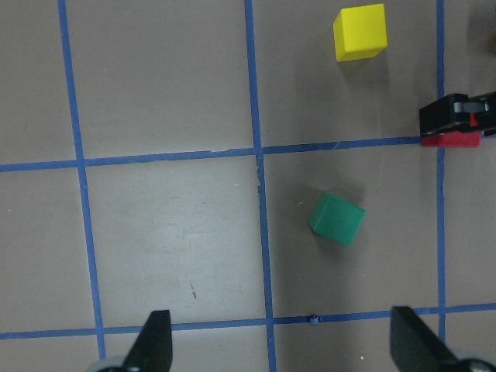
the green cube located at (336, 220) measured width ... 6 cm
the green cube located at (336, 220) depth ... 44 cm
